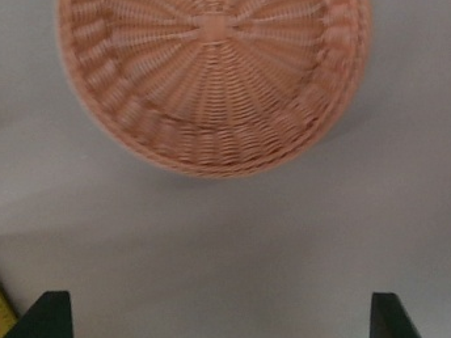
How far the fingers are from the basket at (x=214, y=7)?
Distance from the claw tips to the basket at (x=214, y=7) is estimated at 0.391 m.
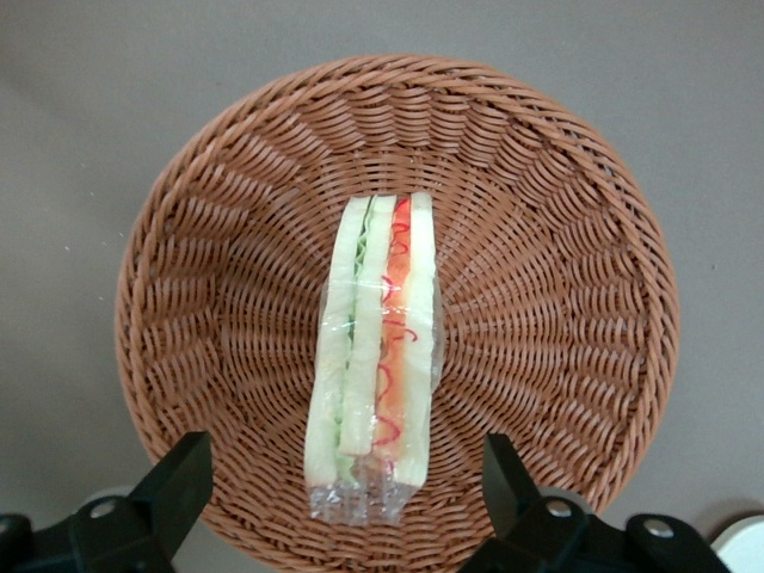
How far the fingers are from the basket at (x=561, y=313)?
Distance from the claw tips to the basket at (x=561, y=313) is estimated at 0.168 m.
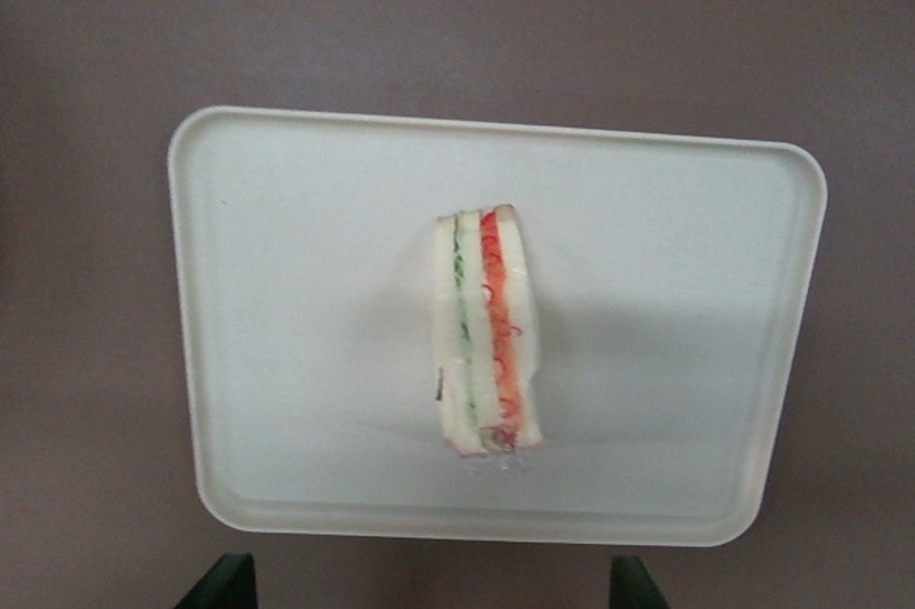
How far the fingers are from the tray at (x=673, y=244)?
Distance from the claw tips to the tray at (x=673, y=244) is estimated at 0.269 m.
